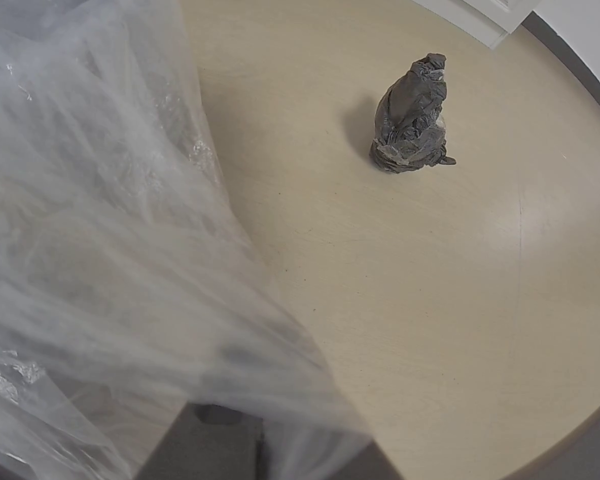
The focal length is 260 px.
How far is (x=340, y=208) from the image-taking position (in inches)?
13.80

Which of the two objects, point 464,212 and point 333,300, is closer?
point 333,300

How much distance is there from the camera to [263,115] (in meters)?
0.344

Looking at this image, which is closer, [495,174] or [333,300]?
[333,300]

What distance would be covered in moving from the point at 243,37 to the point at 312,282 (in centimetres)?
41.4

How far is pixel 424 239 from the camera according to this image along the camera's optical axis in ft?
1.243

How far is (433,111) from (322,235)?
0.640ft

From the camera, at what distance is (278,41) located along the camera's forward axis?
379mm

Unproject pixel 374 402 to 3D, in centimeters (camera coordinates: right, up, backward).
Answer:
(9.9, -21.0, -32.2)

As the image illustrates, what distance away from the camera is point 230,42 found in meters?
0.354

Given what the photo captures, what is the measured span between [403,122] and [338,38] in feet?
0.987

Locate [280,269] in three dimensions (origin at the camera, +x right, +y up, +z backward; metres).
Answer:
(-0.023, -0.035, -0.317)

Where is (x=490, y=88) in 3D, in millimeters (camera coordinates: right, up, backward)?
(496, 348, -523)

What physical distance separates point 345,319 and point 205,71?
40.6 cm

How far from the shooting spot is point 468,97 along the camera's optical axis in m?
0.483

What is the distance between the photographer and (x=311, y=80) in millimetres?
378

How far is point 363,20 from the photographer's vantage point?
45.1 centimetres

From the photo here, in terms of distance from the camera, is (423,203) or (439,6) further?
(439,6)

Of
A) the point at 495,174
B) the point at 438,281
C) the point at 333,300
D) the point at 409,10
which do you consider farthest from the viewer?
the point at 409,10

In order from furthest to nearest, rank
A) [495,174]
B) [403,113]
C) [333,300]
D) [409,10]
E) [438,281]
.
[409,10] → [495,174] → [438,281] → [333,300] → [403,113]

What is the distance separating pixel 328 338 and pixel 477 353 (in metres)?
0.258

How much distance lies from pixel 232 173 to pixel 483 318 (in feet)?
1.454

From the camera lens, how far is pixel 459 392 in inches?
14.08
